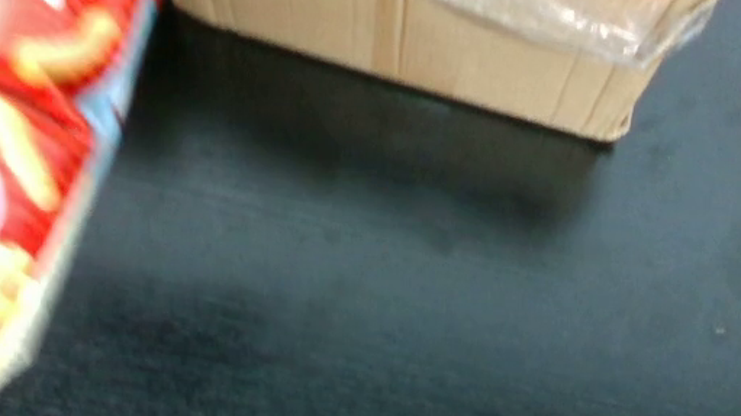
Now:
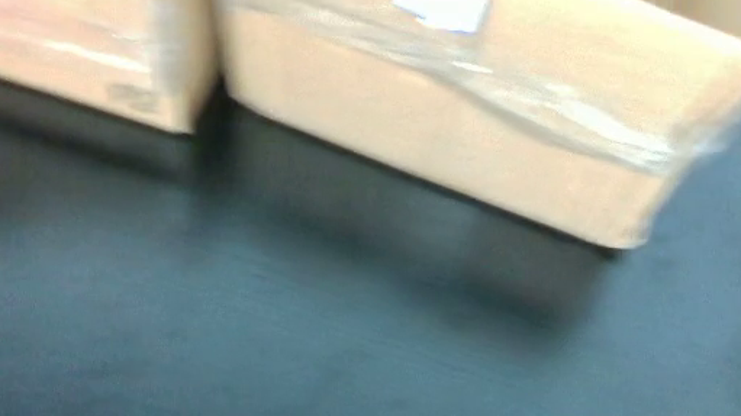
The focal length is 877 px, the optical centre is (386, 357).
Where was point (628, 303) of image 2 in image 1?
[626, 202]
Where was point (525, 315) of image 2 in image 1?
[518, 228]
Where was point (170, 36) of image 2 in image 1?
out of view
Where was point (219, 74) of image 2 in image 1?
out of view
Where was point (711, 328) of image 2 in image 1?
[715, 219]
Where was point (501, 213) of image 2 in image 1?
[484, 117]
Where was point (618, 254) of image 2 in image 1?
[613, 148]
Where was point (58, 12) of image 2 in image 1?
out of view
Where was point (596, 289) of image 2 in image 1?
[591, 190]
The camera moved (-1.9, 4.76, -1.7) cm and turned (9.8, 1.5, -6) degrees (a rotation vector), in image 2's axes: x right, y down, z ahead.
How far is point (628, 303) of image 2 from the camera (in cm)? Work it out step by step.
Same point in image 1: (626, 202)
Lens distortion: small
Corrected for the turn = (626, 202) rotated by (-9.8, -1.5, 6) degrees = (605, 378)
Disparity in y = 378 − 303 = 75 px
Pixels from centre = 378 − 357 = 21 px
Depth = (focal length × move down − pixels from centre × move ahead) / disparity = (877 × 4.76 − 21 × (-1.7)) / 75 = (4174.52 − (-35.7)) / 75 = 4210.22 / 75 = 56.1 cm
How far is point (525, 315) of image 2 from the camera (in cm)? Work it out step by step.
Same point in image 1: (518, 228)
Lens distortion: small
Corrected for the turn = (518, 228) rotated by (-9.8, -1.5, 6) degrees = (498, 392)
Disparity in y = 392 − 315 = 77 px
Pixels from centre = 392 − 357 = 35 px
Depth = (focal length × move down − pixels from centre × move ahead) / disparity = (877 × 4.76 − 35 × (-1.7)) / 77 = (4174.52 − (-59.5)) / 77 = 4234.02 / 77 = 55.0 cm
